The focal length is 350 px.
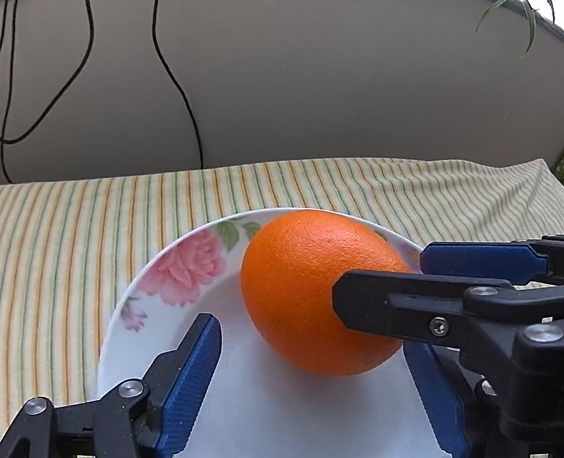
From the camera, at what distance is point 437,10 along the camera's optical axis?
0.321m

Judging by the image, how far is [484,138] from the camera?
0.500 metres

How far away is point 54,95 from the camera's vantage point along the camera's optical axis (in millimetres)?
275

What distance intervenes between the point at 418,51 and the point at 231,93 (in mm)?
228

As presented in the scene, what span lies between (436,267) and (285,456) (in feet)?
0.338

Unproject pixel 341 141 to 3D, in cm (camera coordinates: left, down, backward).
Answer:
(-7.7, -11.4, -44.1)

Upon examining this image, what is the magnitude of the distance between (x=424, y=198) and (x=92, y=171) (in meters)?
0.356

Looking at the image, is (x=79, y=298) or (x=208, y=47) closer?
(x=79, y=298)

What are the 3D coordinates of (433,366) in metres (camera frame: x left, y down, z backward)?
(-0.039, 0.037, -0.081)

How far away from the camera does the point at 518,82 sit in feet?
1.380

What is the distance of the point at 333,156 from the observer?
0.458m

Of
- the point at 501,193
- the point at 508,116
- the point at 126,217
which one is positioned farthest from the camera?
the point at 508,116

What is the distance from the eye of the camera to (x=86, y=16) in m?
0.238

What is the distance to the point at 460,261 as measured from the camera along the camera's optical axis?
129 mm

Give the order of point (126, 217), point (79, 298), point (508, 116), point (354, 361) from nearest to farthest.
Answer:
point (354, 361), point (79, 298), point (126, 217), point (508, 116)

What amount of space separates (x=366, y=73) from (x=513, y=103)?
0.292 metres

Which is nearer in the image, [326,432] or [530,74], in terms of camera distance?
[326,432]

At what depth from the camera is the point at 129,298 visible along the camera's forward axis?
0.437 feet

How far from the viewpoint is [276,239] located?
13.0cm

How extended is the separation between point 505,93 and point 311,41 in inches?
13.15

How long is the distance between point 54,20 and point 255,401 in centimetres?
34.4

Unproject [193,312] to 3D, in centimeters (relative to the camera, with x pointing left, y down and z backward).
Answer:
(4.0, 3.7, -15.1)
